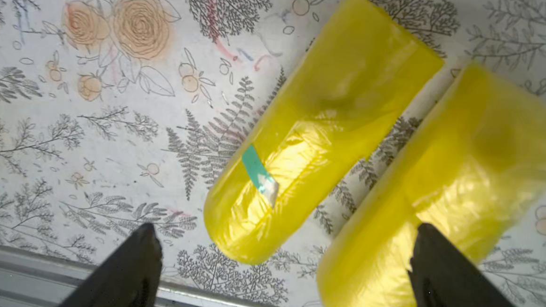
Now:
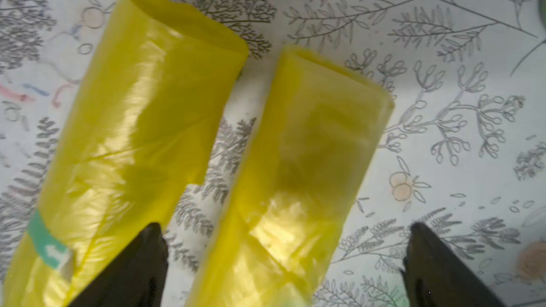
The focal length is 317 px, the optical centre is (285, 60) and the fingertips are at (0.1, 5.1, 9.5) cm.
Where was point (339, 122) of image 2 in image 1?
[532, 143]
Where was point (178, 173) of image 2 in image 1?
[362, 148]
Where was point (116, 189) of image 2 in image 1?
[323, 147]
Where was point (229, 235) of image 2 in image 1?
[389, 211]
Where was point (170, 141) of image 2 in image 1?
[371, 121]
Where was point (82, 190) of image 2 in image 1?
[297, 141]
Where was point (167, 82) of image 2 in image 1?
[380, 75]
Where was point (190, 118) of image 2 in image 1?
[388, 107]
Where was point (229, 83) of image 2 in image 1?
[421, 85]
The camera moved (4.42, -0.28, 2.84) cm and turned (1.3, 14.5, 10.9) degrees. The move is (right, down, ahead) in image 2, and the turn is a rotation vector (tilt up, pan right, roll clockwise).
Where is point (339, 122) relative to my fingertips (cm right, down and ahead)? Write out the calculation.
Same point in image 1: (532, 143)
Lens distortion: small
Without the rotation = (532, 143) rotated by (-1.3, -14.5, -10.9) degrees = (433, 103)
Disparity in x = 433 - 339 = 94 px
Pixels from centre = 433 - 285 = 148 px
Depth = (focal length * move right - pixels from centre * move ahead) / disparity = (317 * 4.42 - 148 * 2.84) / 94 = (1401.14 - 420.32) / 94 = 980.82 / 94 = 10.4 cm
Right of the camera = (x - centre x) * depth / focal length = (339 - 285) * 10.4 / 317 = 1.8 cm
Down from the camera = (y - centre y) * depth / focal length = (122 - 60) * 10.4 / 317 = 2.0 cm
From the fingertips = (right, down, depth) - fingertips = (1.8, 2.0, 10.4) - (0.1, 5.1, 9.5) = (1.7, -3.1, 0.9) cm
Between the fingers? no
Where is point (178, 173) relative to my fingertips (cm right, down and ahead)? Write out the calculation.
Same point in image 1: (362, 148)
Lens distortion: small
Without the rotation = (362, 148) rotated by (-1.3, -14.5, -10.9) degrees = (296, 144)
Disparity in x = 296 - 178 = 118 px
Pixels from centre = 296 - 285 = 11 px
Depth = (focal length * move right - pixels from centre * move ahead) / disparity = (317 * 4.42 - 11 * 2.84) / 118 = (1401.14 - 31.24) / 118 = 1369.9 / 118 = 11.6 cm
Right of the camera ≈ -3.9 cm
Down from the camera ≈ 3.9 cm
From the fingertips = (right, down, depth) - fingertips = (-3.9, 3.9, 11.6) - (0.1, 5.1, 9.5) = (-4.0, -1.2, 2.1) cm
Between the fingers? no
